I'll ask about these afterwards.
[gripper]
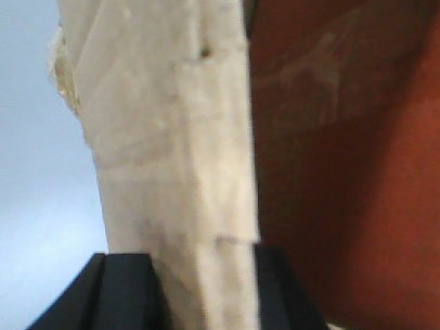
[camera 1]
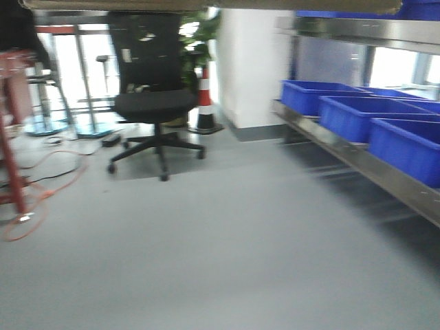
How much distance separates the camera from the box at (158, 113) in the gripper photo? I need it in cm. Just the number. 10
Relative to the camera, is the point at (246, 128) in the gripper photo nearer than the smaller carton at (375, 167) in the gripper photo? yes
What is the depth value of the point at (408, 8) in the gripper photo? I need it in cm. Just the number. 19
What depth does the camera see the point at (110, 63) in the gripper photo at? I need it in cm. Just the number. 14
